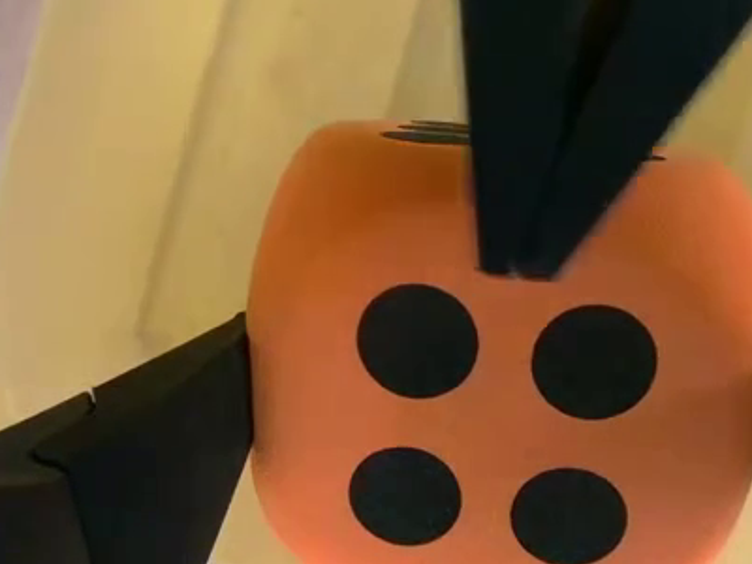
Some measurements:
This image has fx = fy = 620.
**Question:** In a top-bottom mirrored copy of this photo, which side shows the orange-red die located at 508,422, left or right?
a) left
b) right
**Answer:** b

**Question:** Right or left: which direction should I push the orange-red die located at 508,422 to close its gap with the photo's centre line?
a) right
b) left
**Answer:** b

